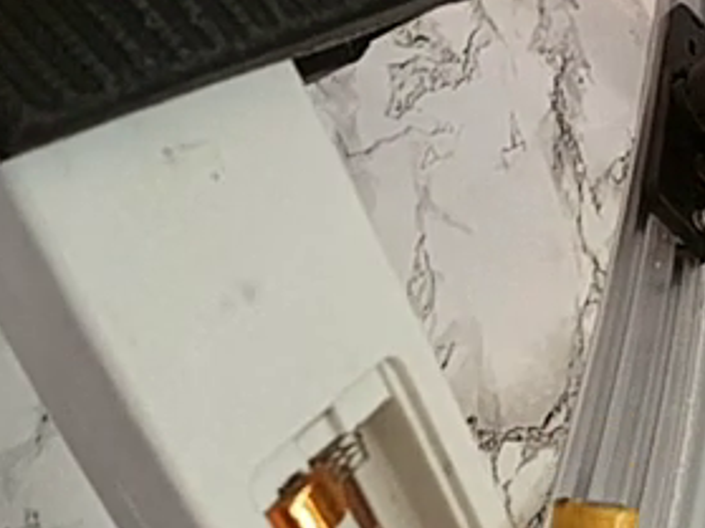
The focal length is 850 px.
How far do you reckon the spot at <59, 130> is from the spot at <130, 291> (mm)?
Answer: about 15 millimeters
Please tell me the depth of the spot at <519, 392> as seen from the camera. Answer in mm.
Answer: about 306 millimeters
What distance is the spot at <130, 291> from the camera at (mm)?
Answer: about 68 millimeters
